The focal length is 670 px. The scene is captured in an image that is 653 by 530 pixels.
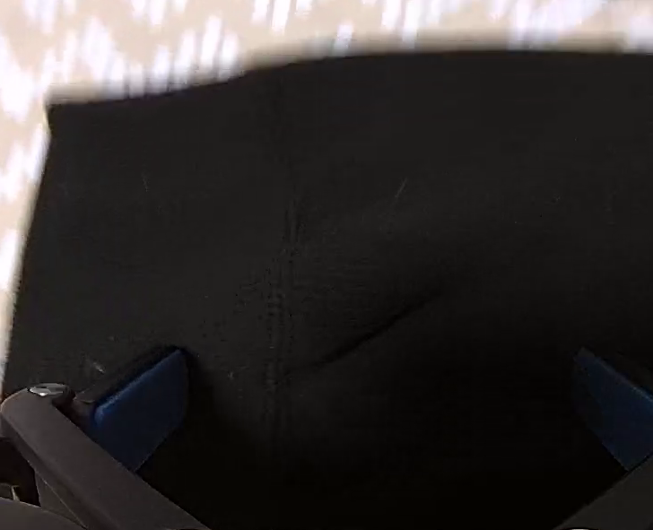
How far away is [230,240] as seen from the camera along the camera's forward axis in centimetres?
17.0

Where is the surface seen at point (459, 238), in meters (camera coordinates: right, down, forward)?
(0.033, -0.006, 0.164)

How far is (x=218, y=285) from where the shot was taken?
16.6 centimetres

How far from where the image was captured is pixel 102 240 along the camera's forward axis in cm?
17.4

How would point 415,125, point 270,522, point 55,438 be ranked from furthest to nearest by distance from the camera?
point 415,125
point 270,522
point 55,438

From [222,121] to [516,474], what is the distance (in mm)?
119

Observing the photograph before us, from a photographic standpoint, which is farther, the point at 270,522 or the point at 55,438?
the point at 270,522

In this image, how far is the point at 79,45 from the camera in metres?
0.198

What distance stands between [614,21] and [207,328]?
0.153m

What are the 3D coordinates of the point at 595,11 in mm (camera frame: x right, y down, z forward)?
(85, -79, 188)

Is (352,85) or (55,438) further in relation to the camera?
(352,85)

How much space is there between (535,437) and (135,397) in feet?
0.291

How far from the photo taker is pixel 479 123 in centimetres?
17.4

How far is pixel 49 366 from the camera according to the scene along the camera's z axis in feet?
0.538

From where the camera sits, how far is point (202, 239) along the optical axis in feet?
0.560

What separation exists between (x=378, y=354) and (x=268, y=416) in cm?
3.0

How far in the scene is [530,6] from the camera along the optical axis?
0.190m

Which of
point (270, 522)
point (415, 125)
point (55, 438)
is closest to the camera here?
point (55, 438)

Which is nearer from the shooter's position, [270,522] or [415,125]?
[270,522]

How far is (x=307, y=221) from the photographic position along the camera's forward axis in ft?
0.555

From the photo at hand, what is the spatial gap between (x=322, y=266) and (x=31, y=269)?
0.083m

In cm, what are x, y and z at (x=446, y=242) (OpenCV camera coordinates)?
(3.0, -0.5, 16.4)

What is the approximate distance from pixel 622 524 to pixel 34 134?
18.9cm
